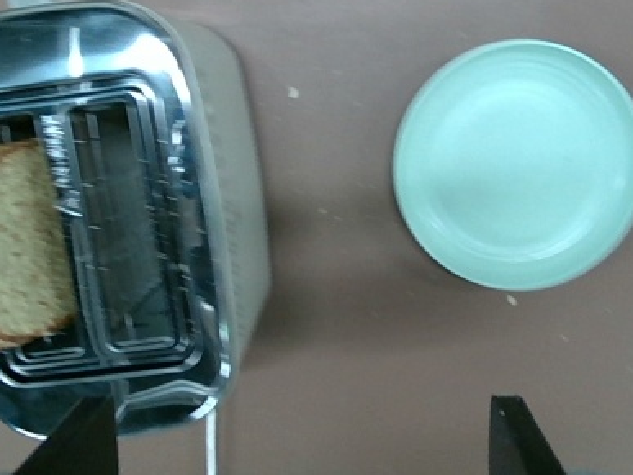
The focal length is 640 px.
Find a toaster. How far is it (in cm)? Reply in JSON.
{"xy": [218, 180], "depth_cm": 36.2}
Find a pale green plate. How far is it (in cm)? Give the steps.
Location: (520, 164)
Endpoints: (521, 40), (521, 290)
Apparent span = 290 - 40 = 250 px
Actual span ≈ 20.2 cm
Distance = focal length * actual span / apparent span = 640 * 20.2 / 250 = 51.7 cm
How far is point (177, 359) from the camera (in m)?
0.363
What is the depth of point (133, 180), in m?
0.362
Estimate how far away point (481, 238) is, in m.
0.527
